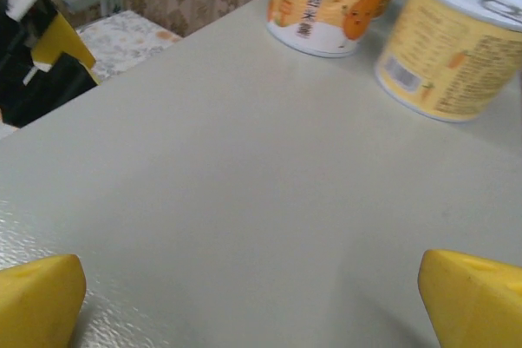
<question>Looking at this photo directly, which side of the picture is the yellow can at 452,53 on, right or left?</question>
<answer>right</answer>
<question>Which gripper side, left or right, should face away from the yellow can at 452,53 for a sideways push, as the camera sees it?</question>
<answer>left</answer>
